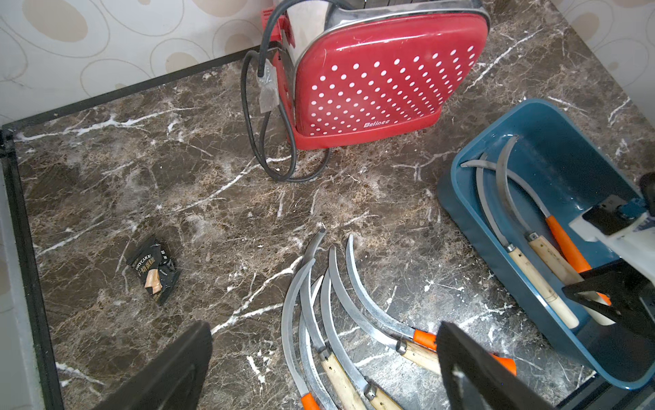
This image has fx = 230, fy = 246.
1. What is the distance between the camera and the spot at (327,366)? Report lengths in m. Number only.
0.308
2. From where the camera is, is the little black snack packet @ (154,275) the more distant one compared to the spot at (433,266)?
no
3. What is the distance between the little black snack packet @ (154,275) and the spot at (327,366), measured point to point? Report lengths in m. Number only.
0.262
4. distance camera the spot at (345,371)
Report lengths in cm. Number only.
31.9
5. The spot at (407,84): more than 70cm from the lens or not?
no
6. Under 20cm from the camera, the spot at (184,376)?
yes
